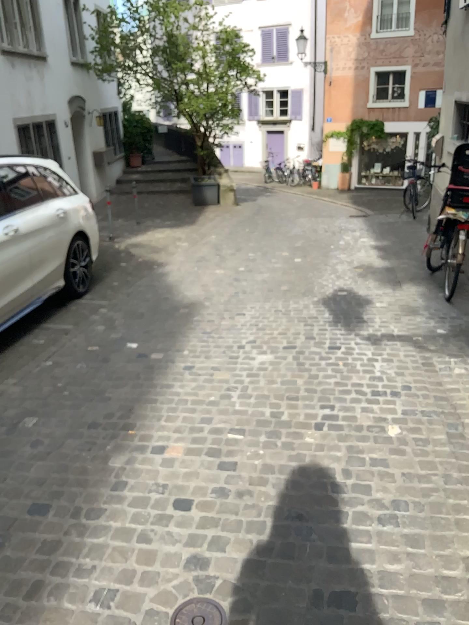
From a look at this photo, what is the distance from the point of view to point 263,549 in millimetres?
2029

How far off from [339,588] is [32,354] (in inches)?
120

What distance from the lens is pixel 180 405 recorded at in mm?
3180

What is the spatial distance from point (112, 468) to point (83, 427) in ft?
1.59

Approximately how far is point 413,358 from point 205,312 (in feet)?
6.49

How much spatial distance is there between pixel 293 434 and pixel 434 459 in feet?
2.33

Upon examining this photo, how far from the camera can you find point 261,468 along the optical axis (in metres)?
2.53

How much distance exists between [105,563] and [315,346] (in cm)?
236

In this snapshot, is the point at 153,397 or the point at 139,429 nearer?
the point at 139,429

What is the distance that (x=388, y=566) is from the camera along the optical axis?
6.29 feet

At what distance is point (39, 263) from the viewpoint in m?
4.52

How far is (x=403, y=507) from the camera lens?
2.22 meters

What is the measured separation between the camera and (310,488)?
237 cm

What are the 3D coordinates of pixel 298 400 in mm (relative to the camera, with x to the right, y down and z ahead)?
(391, 574, 3176)

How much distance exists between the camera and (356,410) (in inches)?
119

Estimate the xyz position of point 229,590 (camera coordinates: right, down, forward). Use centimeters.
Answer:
(-1, 101, 185)

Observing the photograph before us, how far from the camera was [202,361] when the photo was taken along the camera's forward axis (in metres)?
3.81

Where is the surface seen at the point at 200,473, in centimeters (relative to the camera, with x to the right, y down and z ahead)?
(-16, 80, 251)

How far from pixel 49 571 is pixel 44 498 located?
0.45 m
